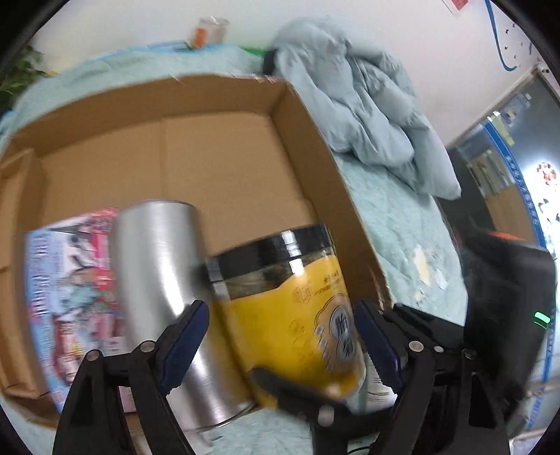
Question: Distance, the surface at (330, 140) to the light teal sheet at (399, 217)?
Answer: 20.4 centimeters

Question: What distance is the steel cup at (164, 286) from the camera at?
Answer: 12.4 centimeters

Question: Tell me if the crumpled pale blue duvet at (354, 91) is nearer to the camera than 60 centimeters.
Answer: Yes

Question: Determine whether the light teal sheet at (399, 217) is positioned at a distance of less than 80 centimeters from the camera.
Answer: Yes

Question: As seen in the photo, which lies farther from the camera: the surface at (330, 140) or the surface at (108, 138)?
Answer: The surface at (330, 140)

